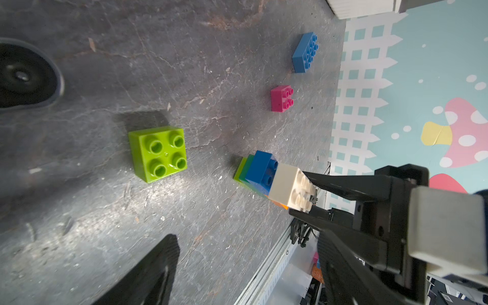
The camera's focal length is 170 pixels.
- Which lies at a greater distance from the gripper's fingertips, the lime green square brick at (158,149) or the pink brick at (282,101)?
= pink brick
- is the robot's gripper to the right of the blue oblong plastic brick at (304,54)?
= no
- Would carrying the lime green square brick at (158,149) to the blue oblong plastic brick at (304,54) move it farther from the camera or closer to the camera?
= farther
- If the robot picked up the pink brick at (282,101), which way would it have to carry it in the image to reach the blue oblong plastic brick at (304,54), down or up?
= up
